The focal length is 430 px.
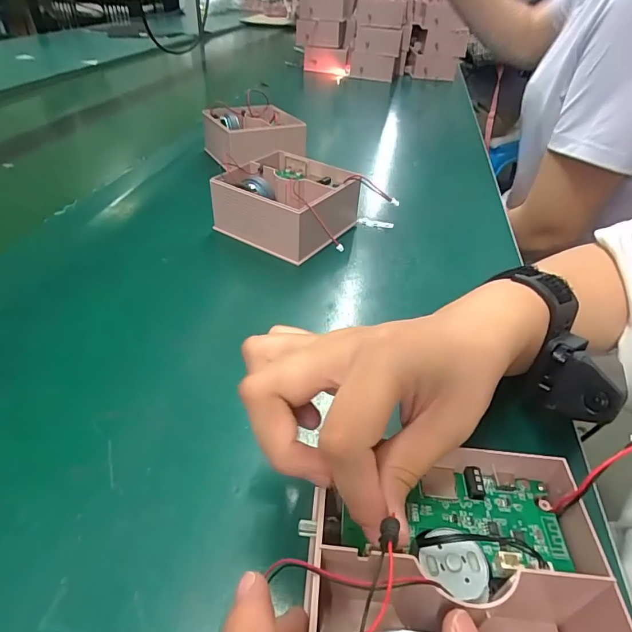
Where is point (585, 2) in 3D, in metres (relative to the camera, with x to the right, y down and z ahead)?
(0.281, -0.328, 0.452)

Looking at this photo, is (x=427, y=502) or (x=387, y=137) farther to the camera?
(x=387, y=137)

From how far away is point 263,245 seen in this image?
0.385m

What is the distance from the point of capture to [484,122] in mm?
1482

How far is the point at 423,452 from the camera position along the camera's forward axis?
0.531 feet

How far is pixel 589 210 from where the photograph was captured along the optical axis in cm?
48.9

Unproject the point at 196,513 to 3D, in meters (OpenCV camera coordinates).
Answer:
(-0.056, 0.092, 0.201)

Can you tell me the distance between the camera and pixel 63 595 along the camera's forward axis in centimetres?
17.3

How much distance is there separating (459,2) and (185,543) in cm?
80.1

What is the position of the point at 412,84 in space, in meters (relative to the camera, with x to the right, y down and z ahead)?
(0.225, -0.541, 1.011)

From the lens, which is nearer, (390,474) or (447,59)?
(390,474)

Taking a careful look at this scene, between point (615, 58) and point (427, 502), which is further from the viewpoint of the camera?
point (615, 58)

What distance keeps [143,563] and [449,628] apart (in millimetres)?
127

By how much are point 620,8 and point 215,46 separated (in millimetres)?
1884

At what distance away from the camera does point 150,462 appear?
222 mm

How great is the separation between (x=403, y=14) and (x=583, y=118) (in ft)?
2.267

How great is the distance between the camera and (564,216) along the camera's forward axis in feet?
1.633

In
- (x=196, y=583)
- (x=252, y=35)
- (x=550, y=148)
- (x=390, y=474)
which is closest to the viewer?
(x=390, y=474)

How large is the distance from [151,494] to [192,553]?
3.6cm

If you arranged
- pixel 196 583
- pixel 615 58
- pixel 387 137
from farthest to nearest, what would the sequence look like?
pixel 387 137 > pixel 615 58 > pixel 196 583

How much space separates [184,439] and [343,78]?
3.292 ft

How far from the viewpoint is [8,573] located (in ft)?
0.581

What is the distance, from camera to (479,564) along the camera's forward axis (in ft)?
0.512
